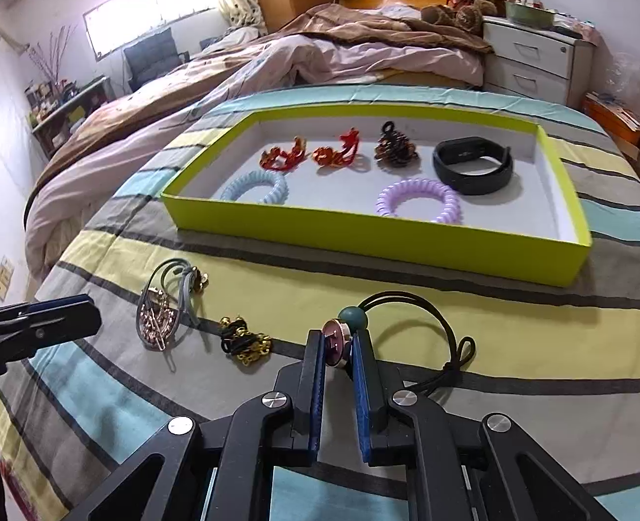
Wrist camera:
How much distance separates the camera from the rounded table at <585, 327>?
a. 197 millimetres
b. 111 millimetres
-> b
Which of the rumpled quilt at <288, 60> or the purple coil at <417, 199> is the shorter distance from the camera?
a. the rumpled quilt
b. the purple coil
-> b
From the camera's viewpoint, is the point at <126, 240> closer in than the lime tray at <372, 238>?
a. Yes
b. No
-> b
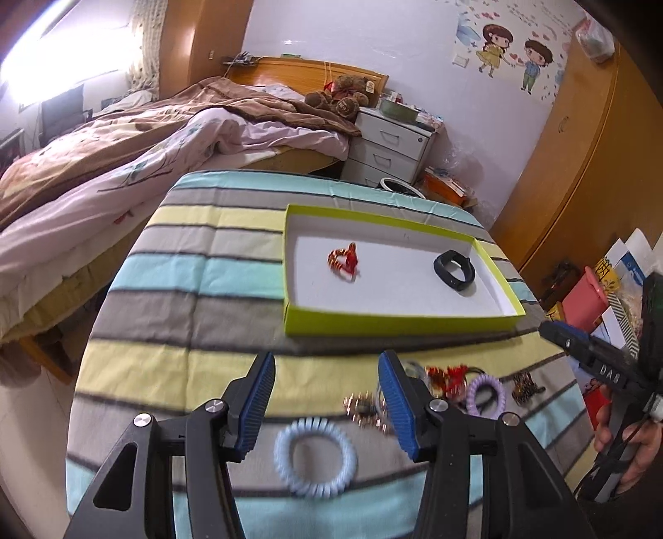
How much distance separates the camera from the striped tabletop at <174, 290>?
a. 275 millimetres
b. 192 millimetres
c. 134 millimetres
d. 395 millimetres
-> b
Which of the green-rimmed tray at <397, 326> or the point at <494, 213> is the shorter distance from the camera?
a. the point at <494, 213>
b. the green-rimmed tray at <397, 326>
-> b
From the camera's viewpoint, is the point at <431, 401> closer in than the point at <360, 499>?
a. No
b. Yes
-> b
